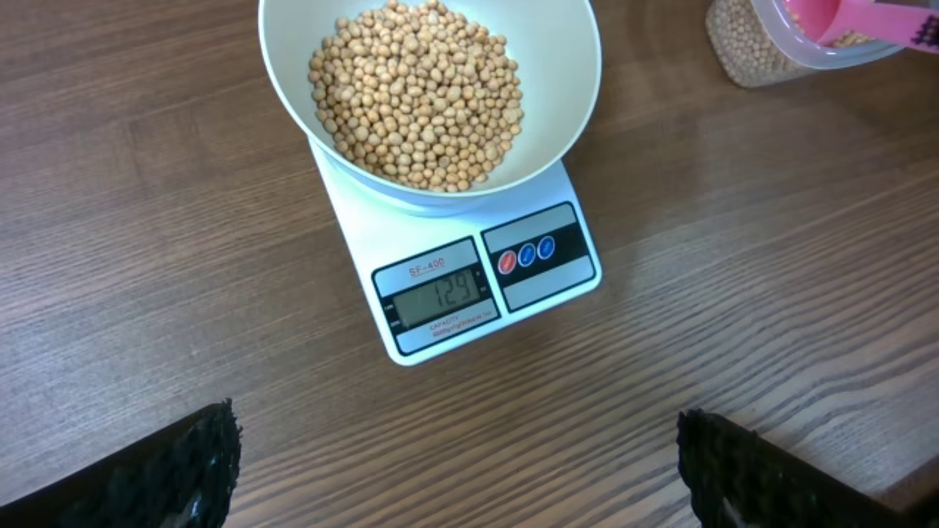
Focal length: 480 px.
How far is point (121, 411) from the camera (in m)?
0.264
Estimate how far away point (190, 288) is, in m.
0.282
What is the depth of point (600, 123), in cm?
35.9
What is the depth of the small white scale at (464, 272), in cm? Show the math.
Physical size ≈ 14.9 cm
Edge pixels: (353, 257), (568, 178)
Size in pixels = √((568 - 353)² + (257 - 178)²) = 229 px
Distance = focal length · physical size / size in pixels = 480 · 14.9 / 229 = 31.2 cm
